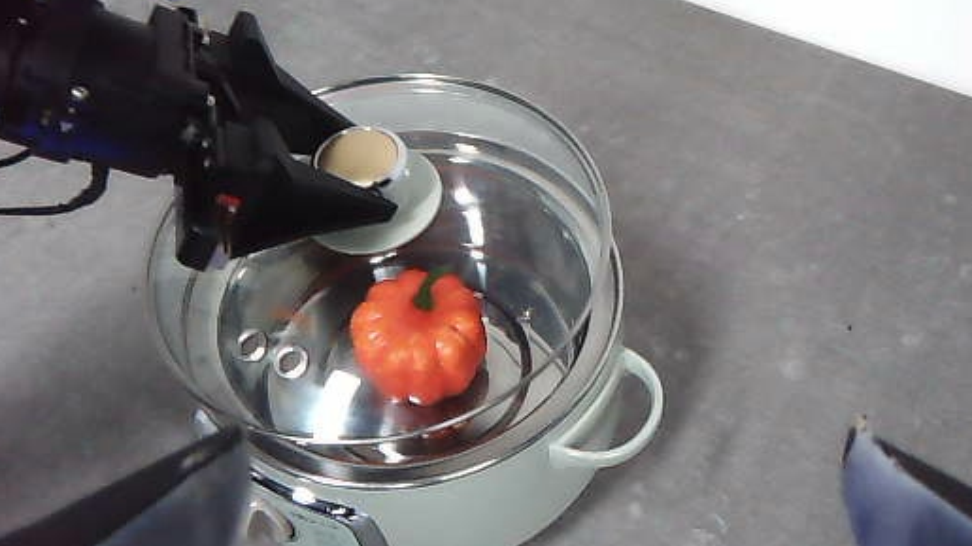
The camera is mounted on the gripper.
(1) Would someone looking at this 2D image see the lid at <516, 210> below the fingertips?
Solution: No.
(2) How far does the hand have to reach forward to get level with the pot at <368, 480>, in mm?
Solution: I'd say 223 millimeters.
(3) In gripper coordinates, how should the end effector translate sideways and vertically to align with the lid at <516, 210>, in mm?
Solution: The gripper should go 19 millimeters to the left and 75 millimeters down.
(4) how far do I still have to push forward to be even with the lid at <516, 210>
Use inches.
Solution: Around 15.4 inches to go.
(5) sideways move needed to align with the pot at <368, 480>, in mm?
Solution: Approximately 84 millimeters to the left.
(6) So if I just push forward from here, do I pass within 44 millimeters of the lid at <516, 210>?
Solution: No
